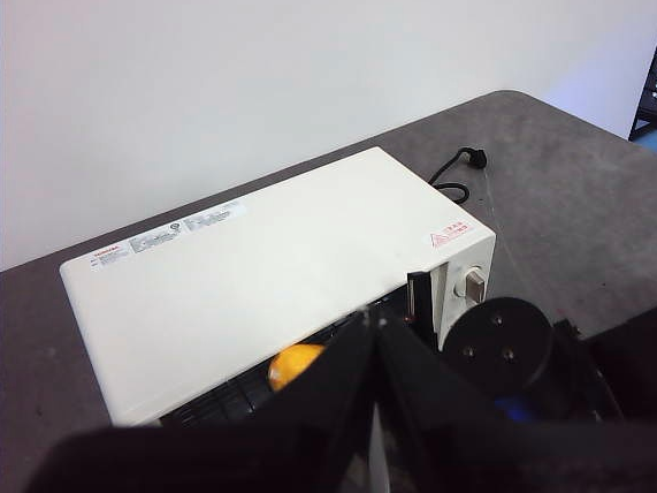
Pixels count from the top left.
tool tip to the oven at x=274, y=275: 35.2 centimeters
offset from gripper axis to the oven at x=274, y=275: 9.0 centimeters to the left / 14.0 centimeters down
